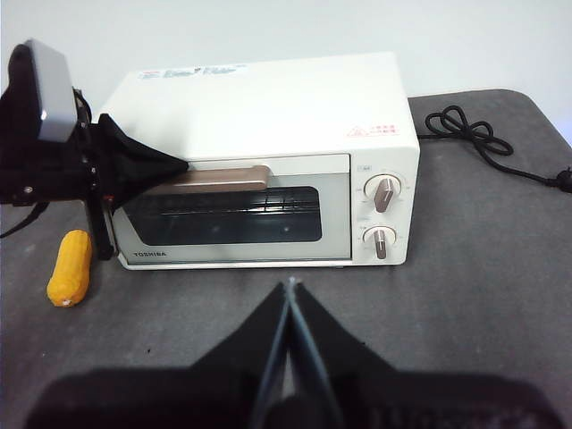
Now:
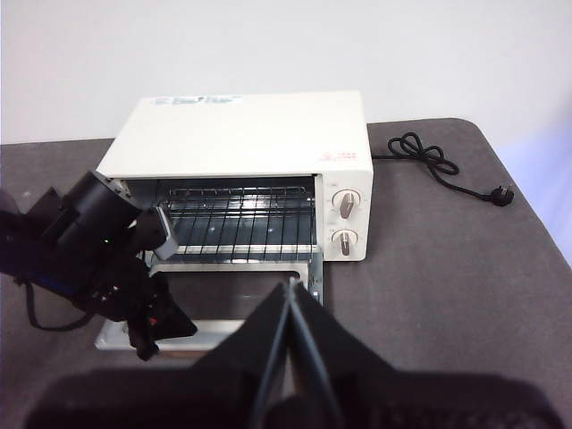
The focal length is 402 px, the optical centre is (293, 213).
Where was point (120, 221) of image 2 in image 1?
moved
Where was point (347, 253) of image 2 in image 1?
[383, 255]
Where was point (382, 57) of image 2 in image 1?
[416, 18]
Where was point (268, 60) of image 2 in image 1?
[280, 27]
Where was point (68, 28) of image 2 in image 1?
out of view
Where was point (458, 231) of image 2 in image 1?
[520, 224]
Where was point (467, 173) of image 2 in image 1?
[524, 154]
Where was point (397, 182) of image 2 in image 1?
[438, 167]
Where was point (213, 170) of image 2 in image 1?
[208, 154]
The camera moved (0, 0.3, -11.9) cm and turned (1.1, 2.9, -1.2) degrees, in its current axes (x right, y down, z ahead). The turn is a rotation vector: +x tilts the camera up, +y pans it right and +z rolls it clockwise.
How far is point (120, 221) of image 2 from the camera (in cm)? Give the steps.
Same point in image 1: it moved, so can't triangulate
Estimated depth ≈ 39.0 cm
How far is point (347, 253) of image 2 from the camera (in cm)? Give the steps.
Same point in image 1: (383, 255)
Lens distortion: small
Without the rotation = (383, 255) rotated by (-1.1, -2.9, 1.2) degrees = (361, 264)
Shift in x = 361 − 347 = 14 px
Pixels from centre = 361 − 293 = 68 px
Depth = (focal length × move right − pixels from centre × move ahead) / shift = (402 × 0 − 68 × (-11.9)) / 14 = (0 − (-809.2)) / 14 = 809.2 / 14 = 57.8 cm
